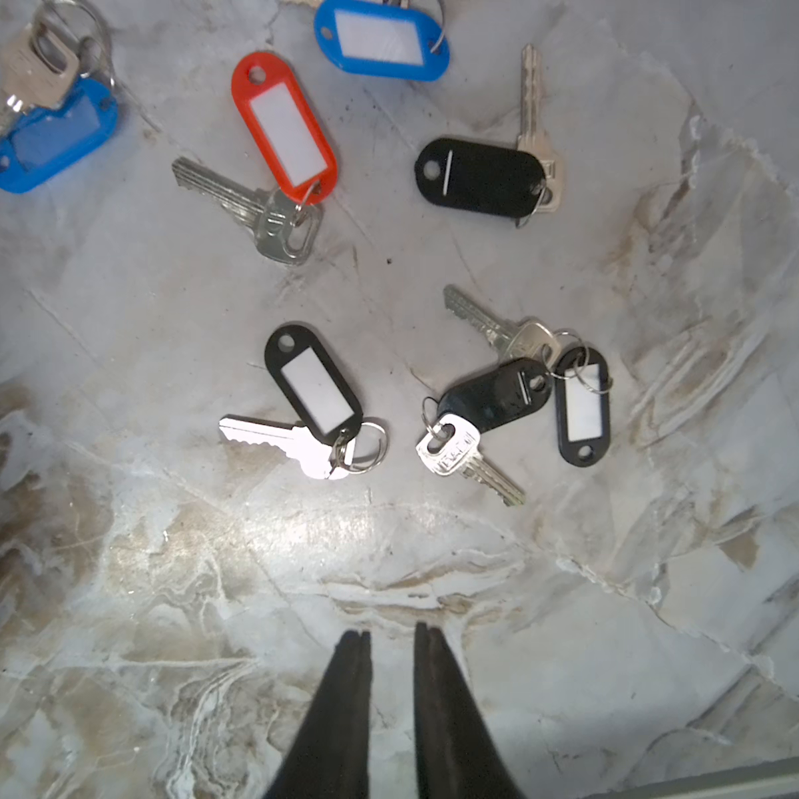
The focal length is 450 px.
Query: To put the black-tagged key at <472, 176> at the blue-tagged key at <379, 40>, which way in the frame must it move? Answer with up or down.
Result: up
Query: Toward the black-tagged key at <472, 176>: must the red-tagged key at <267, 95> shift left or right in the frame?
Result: right
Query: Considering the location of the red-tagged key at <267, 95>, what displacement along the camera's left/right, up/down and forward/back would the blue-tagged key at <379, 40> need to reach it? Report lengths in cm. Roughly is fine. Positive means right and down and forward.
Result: (-4, +1, +1)
